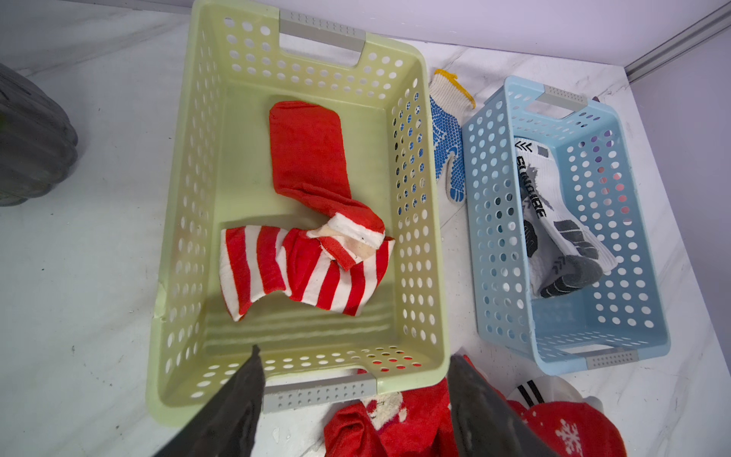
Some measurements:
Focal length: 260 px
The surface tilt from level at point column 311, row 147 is 6°.
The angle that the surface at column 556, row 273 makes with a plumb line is 23°.
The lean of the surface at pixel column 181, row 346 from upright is 3°.
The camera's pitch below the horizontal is 68°.
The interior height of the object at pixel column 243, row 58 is 8.2 cm.
